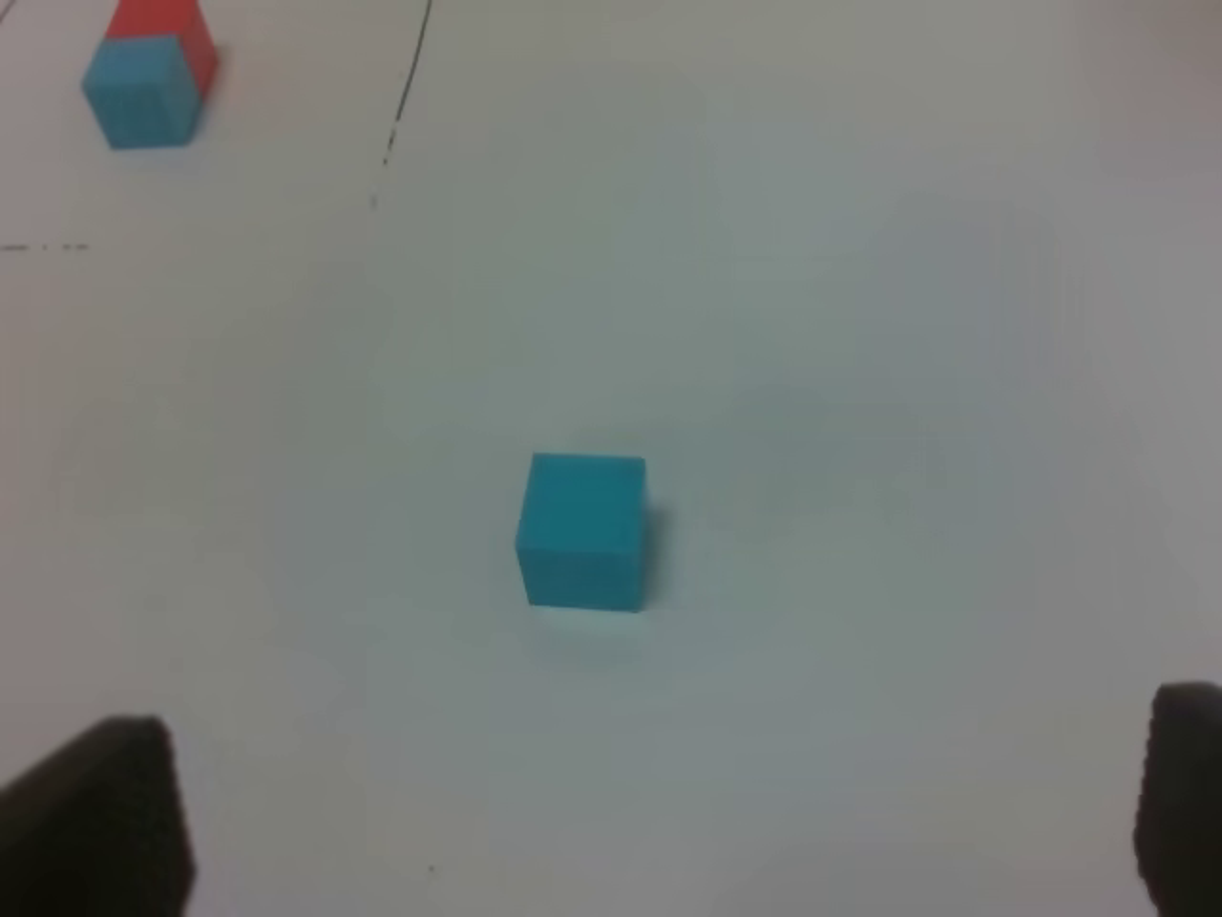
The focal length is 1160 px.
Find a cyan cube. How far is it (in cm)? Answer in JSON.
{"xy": [583, 507], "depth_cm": 39.1}
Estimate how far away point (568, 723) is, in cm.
38.4
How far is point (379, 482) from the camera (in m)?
0.449
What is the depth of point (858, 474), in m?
0.445
